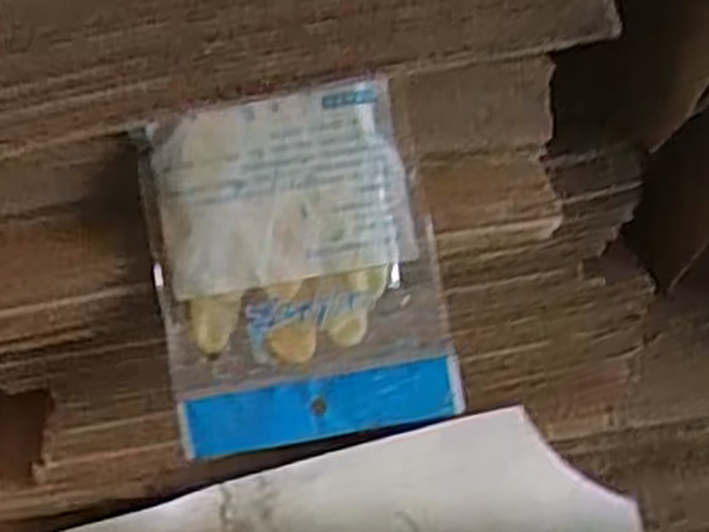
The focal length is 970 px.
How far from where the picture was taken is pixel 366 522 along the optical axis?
543 mm

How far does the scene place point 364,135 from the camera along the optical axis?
0.476m

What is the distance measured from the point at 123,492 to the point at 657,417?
1.008 feet

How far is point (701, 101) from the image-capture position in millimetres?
532

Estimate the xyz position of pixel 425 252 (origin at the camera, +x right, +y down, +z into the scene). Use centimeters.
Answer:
(3.6, -0.7, 49.8)

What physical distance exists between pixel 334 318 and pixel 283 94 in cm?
11.2

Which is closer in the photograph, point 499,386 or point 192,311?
point 192,311

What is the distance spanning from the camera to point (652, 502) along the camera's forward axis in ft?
1.910

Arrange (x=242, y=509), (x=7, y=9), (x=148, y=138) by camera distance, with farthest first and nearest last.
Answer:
(x=242, y=509), (x=148, y=138), (x=7, y=9)

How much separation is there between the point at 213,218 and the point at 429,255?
0.368ft

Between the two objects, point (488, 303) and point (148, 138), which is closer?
point (148, 138)

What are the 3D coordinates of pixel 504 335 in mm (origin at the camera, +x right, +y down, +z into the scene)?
(84, 39, 555)

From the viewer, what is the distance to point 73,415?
526 mm

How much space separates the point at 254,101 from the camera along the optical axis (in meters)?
0.459

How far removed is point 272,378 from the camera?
1.592 feet

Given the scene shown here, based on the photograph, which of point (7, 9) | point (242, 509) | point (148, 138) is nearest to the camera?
point (7, 9)

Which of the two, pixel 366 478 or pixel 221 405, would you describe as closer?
pixel 221 405

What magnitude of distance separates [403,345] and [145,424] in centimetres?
15.4

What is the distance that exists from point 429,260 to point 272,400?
10.6 cm

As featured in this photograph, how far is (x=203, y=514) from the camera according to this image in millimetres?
524

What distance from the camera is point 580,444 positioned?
22.29 inches

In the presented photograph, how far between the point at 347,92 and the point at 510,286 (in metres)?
0.156

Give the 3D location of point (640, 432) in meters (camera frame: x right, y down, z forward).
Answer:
(0.165, 0.096, 0.572)
